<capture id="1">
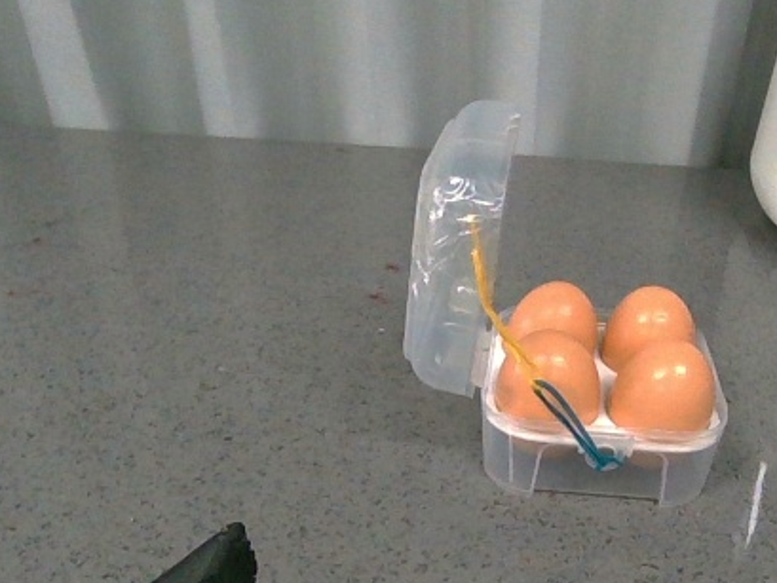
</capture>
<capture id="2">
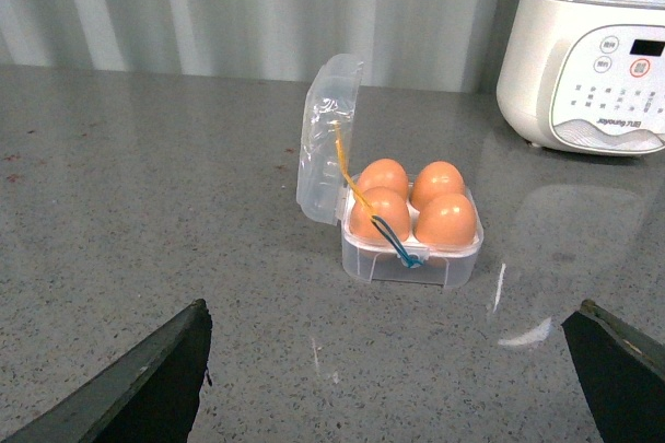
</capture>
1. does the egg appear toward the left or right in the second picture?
right
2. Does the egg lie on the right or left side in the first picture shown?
right
